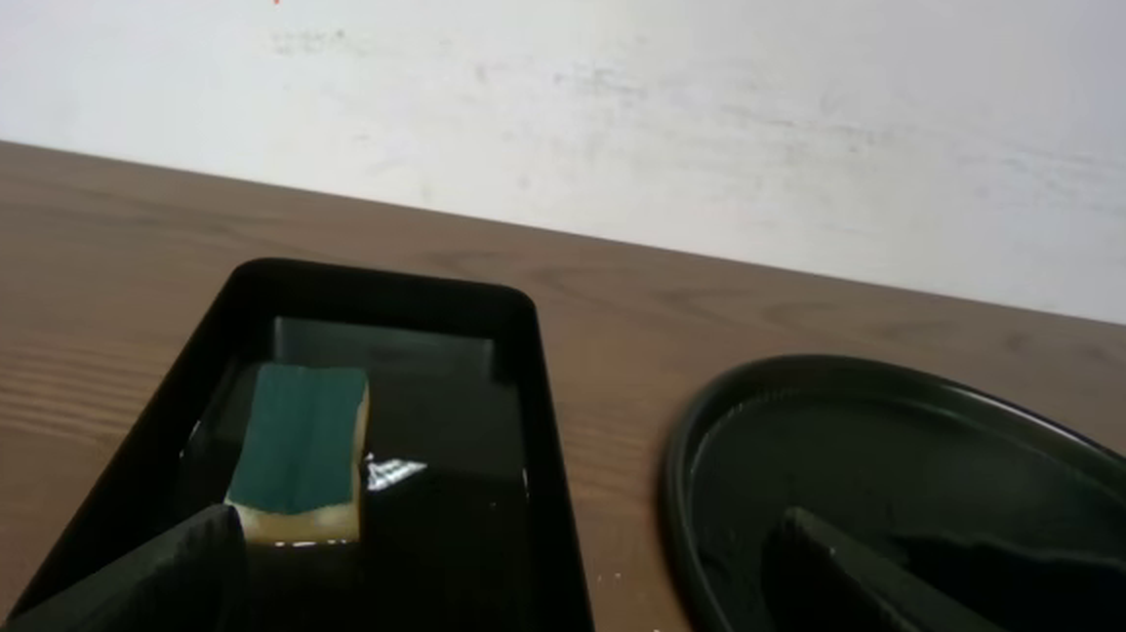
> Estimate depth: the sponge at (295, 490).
27.7 centimetres
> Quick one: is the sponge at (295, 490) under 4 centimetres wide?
no
